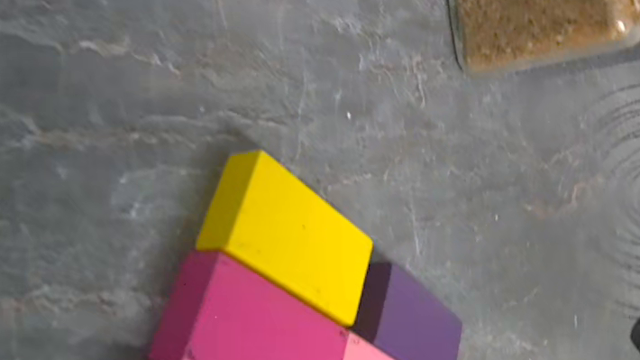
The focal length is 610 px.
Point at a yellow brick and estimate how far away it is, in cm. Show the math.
Pixel: (272, 226)
Edge pixels: (270, 280), (315, 194)
Size in pixels = √((315 − 270)² + (280 − 194)²) = 97 px
True size ≈ 2.9 cm
Depth = focal length × true size ÷ size in pixels = 610 × 2.9 ÷ 97 = 18.2 cm
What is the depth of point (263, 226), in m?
0.18
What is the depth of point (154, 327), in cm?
16.0
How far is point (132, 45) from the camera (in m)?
0.16
